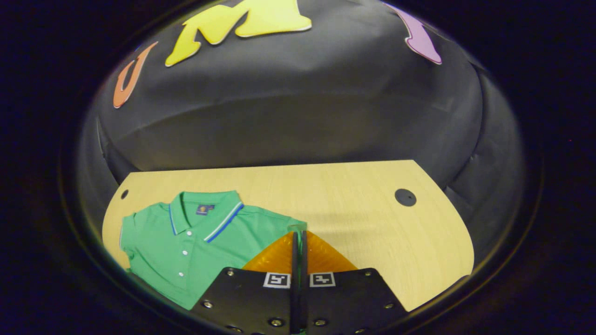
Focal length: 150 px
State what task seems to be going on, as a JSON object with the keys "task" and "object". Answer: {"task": "handling or folding a garment, though the exact step is unclear", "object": "green polo shirt"}
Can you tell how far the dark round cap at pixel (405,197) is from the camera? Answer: Approx. 248 millimetres
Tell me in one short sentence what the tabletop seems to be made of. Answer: It seems to be made of pale wood or a wood-look laminate.
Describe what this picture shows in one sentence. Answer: A wide-angle gripper camera looks over a table with a green collared shirt lying on it, in front of a black backdrop with colourful letters.
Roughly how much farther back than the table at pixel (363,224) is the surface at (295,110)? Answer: Approx. 57 millimetres
